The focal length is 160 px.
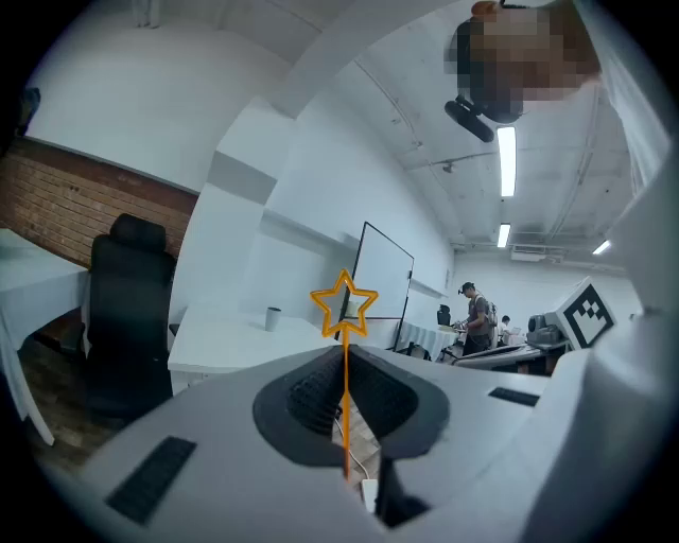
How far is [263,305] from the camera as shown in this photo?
118.5cm

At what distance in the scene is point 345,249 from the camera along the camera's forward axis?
66.94 inches

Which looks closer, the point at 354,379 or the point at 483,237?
the point at 354,379

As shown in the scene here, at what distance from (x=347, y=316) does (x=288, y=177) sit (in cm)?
121.5

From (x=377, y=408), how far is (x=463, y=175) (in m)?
3.137

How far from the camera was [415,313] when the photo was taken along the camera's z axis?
9.647ft

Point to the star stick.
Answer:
(346, 401)

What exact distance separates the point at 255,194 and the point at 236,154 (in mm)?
270

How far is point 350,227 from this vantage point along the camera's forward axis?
152.7 centimetres

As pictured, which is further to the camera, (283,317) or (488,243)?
(488,243)

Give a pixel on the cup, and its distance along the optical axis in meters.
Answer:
(275, 317), 0.776 meters

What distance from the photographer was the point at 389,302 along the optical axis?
180.7 cm

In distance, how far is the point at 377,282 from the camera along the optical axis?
5.222ft

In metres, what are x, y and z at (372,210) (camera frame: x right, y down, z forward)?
(0.354, -0.667, 1.737)

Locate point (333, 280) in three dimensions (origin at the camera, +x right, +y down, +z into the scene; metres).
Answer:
(-0.083, 0.117, 1.631)

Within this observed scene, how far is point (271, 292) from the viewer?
4.004ft

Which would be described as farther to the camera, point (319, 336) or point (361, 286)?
point (361, 286)

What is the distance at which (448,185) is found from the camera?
2.291 meters

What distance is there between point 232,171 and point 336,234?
935mm
